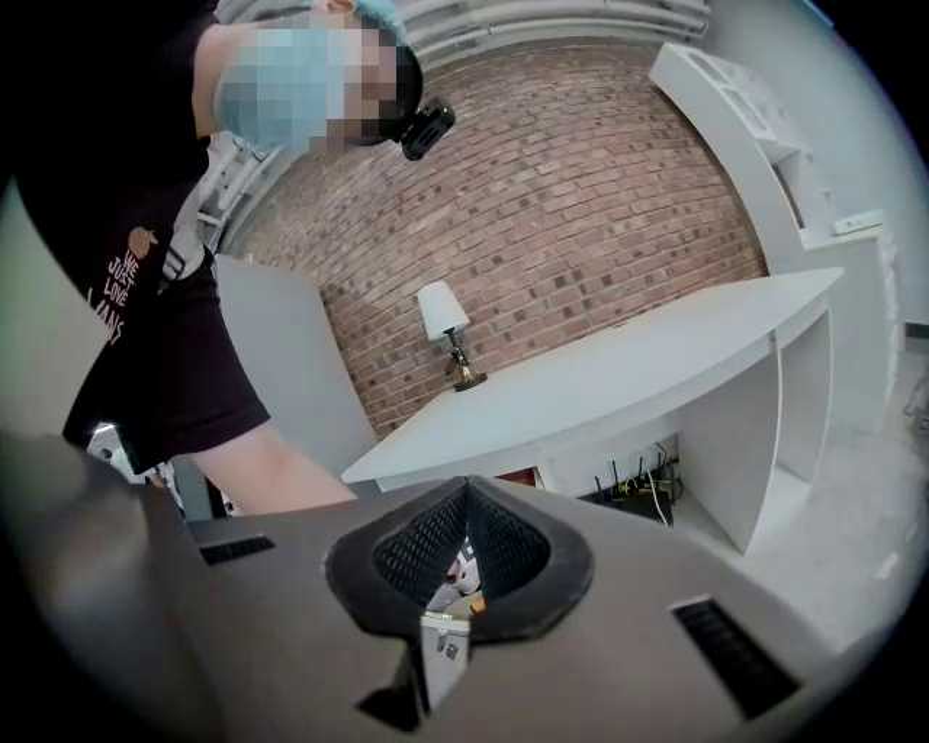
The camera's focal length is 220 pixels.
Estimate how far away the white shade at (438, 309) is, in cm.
77.6
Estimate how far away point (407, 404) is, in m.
1.00
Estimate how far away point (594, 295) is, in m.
0.76
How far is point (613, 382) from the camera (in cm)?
30.2
